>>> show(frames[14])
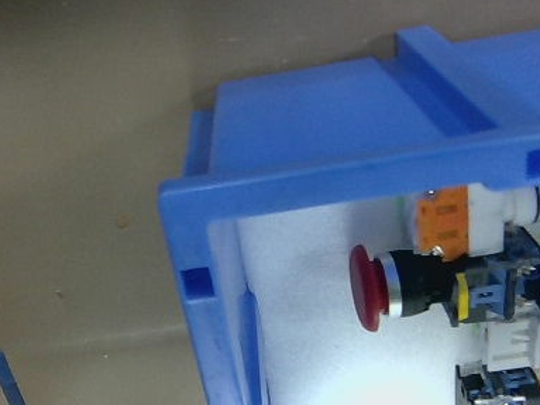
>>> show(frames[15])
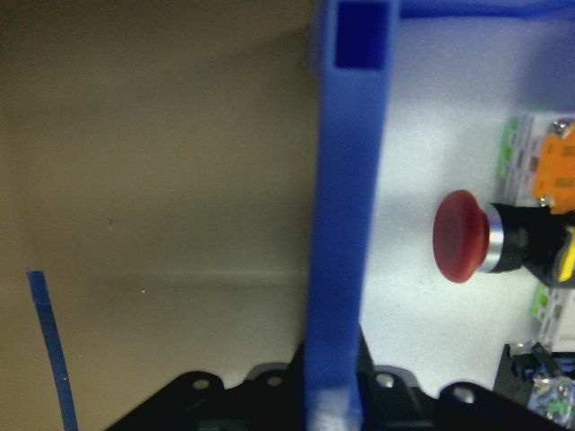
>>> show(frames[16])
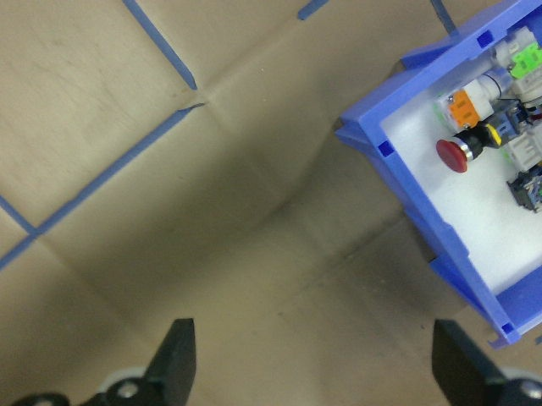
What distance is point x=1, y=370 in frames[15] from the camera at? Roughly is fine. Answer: 25 cm
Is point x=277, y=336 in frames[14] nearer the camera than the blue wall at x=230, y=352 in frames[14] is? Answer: No
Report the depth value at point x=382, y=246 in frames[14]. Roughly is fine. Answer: 30 cm
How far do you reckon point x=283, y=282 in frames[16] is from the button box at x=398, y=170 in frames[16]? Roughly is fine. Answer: 21 cm
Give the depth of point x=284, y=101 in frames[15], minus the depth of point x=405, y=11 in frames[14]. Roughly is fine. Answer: -9 cm
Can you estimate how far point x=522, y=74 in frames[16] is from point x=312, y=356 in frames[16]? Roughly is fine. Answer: 37 cm
